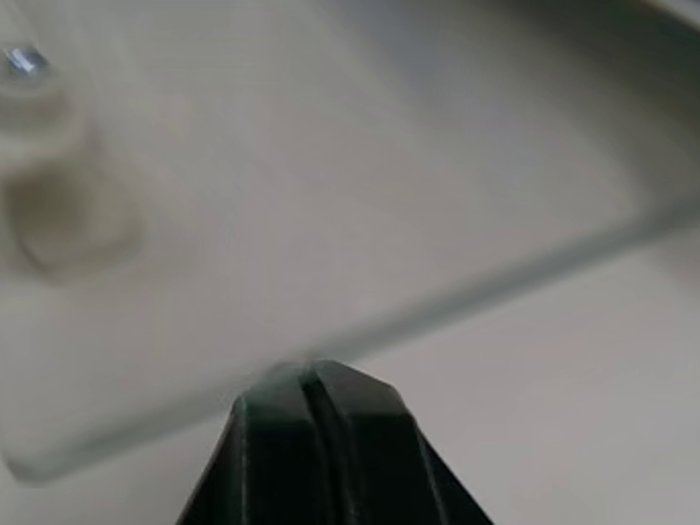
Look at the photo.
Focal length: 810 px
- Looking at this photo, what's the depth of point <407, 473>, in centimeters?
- approx. 6.9 cm
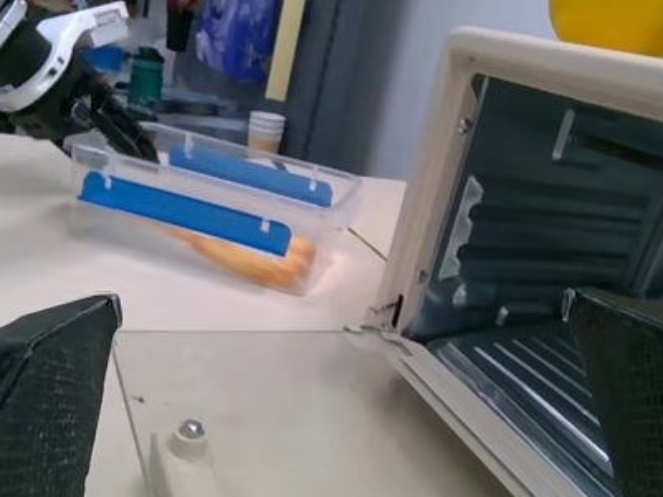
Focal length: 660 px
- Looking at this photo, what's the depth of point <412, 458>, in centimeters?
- approx. 30.7 cm
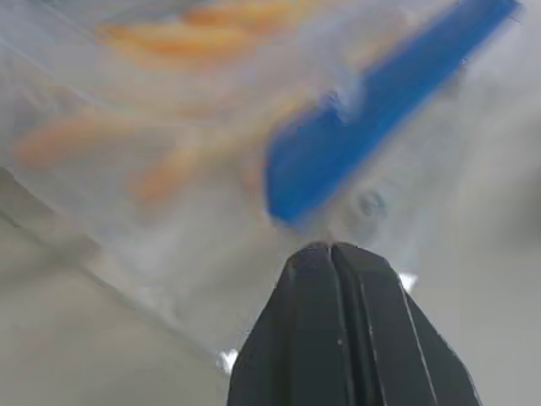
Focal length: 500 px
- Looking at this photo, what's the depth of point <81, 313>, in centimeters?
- approx. 15.2 cm
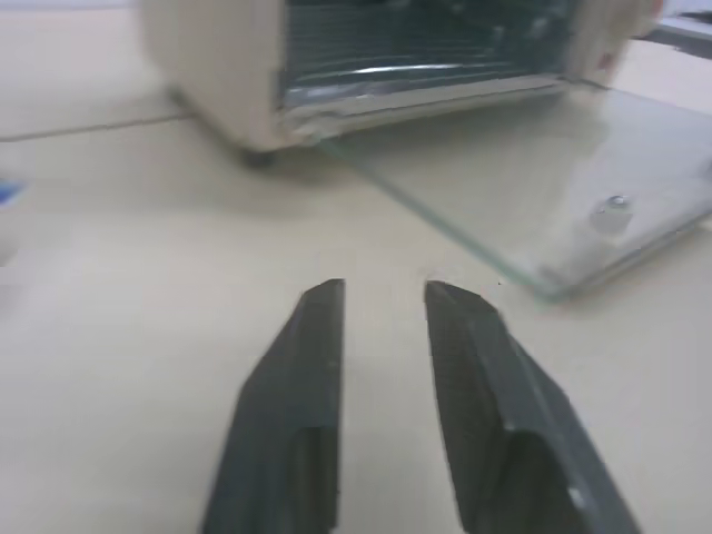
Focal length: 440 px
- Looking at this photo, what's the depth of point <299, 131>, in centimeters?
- approx. 20.0 cm
